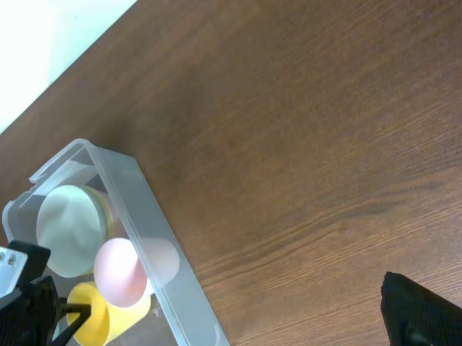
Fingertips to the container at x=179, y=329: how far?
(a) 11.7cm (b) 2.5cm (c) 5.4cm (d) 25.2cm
(d) 25.2cm
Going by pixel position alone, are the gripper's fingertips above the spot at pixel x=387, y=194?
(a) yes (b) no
(b) no
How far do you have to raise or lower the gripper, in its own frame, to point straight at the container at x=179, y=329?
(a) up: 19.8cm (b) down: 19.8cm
(b) down: 19.8cm
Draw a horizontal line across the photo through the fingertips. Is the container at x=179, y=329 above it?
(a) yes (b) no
(b) no
